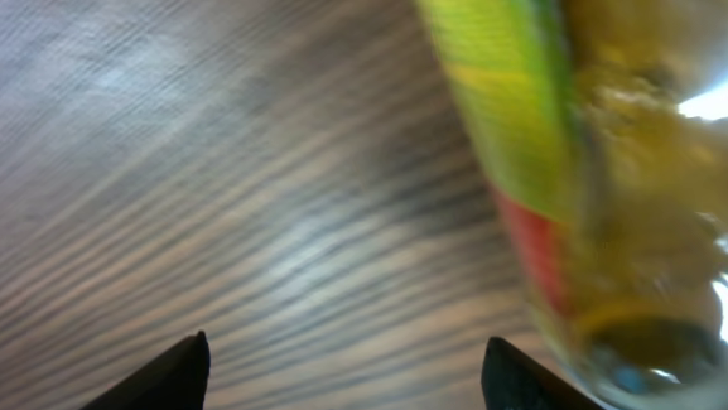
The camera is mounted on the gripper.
**Question:** Depth to the spot at (321, 264), please.
[1] 14.1cm [2] 25.5cm
**Answer:** 1

**Question:** Depth reading at the spot at (77, 336)?
[1] 8.2cm [2] 17.7cm [3] 3.8cm [4] 1.8cm
**Answer:** 2

**Question:** which one is more distant the spot at (91, 270) or the spot at (155, 172)
[1] the spot at (155, 172) [2] the spot at (91, 270)
**Answer:** 2

**Question:** Range to the spot at (90, 371)?
[1] 27.1cm [2] 13.6cm [3] 19.2cm
**Answer:** 3

